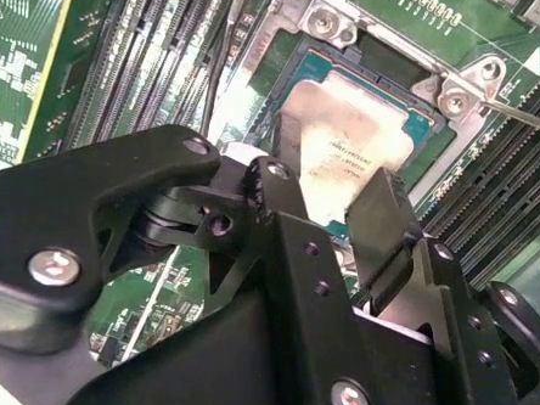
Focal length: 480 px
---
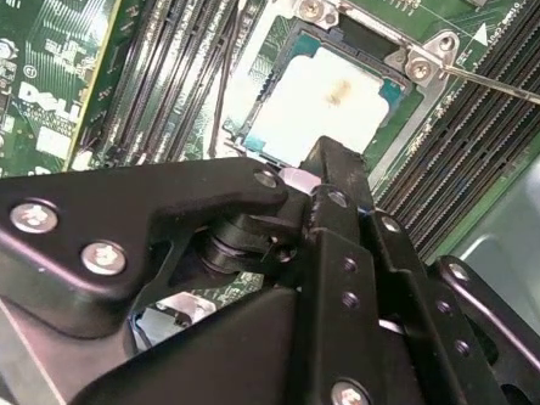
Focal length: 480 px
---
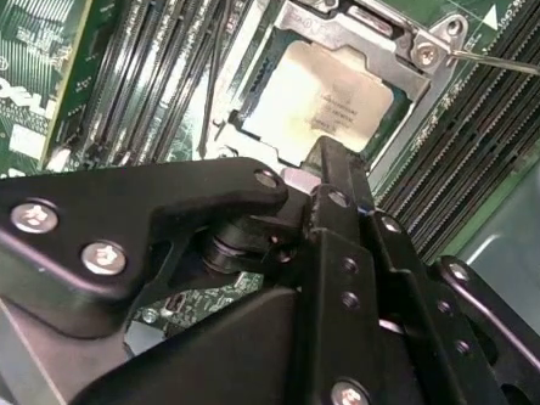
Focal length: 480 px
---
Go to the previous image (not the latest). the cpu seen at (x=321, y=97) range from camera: 18.6 cm
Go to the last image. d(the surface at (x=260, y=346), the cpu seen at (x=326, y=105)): 11.9 cm
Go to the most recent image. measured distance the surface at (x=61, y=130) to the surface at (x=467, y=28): 14.5 cm
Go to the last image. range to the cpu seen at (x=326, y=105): 17.6 cm
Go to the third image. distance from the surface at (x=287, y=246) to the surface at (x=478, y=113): 11.0 cm
